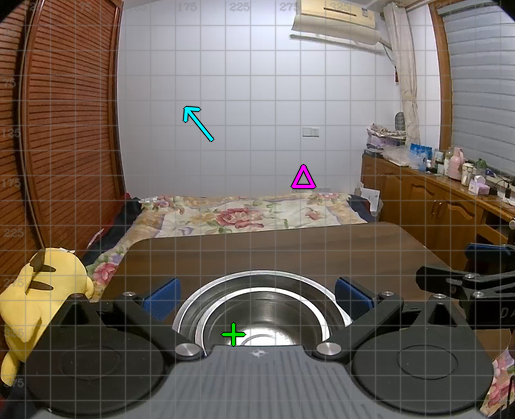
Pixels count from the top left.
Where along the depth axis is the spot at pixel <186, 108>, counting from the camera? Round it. 2.0 m
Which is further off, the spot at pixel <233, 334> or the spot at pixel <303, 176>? the spot at pixel <303, 176>
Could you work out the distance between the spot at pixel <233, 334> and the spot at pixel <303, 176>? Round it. 2.2 m
